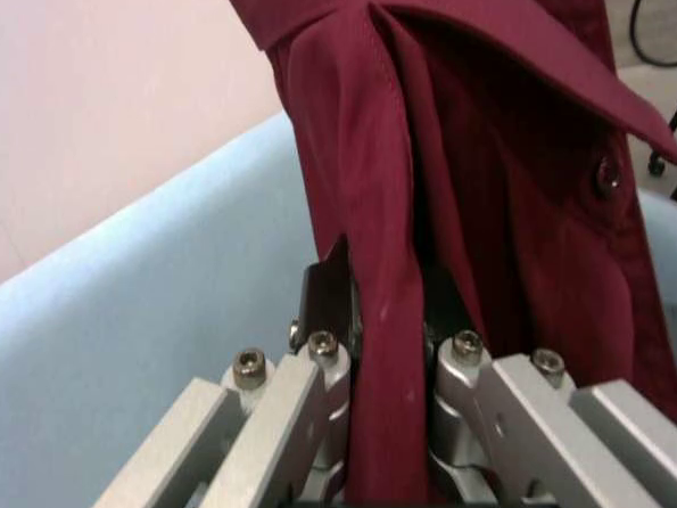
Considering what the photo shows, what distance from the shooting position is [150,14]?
0.57 meters

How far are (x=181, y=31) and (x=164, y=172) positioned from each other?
7.03 inches

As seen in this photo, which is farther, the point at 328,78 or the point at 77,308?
the point at 77,308

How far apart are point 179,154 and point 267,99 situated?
228 millimetres

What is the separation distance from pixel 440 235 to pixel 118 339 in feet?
1.50

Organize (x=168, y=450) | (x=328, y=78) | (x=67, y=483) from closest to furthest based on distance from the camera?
(x=168, y=450) → (x=328, y=78) → (x=67, y=483)

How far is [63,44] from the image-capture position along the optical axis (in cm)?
47.5

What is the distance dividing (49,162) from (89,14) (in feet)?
0.53

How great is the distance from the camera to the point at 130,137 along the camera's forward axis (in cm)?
55.1

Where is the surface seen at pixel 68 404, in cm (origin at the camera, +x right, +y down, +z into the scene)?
(-30.7, 12.9, 41.1)

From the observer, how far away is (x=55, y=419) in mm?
401

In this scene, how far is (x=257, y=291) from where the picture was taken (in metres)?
0.62

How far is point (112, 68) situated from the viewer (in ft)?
1.72

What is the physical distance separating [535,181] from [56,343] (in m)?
0.49

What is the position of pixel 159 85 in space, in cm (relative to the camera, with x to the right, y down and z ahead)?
(-28.3, -19.9, 58.3)

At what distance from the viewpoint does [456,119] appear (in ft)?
0.45

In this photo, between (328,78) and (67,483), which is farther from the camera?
(67,483)

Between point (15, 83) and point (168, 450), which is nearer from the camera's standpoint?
point (168, 450)

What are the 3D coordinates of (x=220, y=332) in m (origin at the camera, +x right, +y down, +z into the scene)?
(-0.180, 0.089, 0.559)

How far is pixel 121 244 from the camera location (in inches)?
18.80

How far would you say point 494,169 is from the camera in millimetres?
143

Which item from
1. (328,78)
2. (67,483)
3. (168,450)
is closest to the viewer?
(168,450)

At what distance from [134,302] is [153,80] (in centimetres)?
27.2
